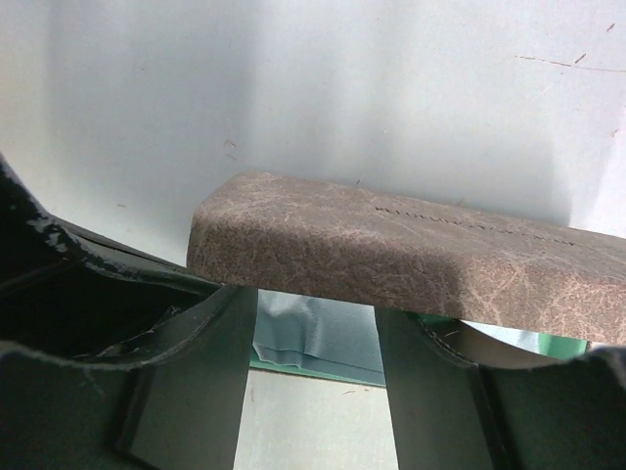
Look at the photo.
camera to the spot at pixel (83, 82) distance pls From the lens, the spot at pixel (83, 82) is about 16.1 centimeters away.
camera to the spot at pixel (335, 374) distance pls From the lens, the spot at pixel (335, 374) is about 16.8 centimeters away.
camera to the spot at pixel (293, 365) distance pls From the lens, the spot at pixel (293, 365) is about 16.5 centimeters away.
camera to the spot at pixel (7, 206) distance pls From the lens, the spot at pixel (7, 206) is about 6.1 centimeters away.
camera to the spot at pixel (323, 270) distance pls From the lens, the spot at pixel (323, 270) is about 9.1 centimeters away.
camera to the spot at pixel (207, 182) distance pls From the lens, the spot at pixel (207, 182) is about 16.8 centimeters away.
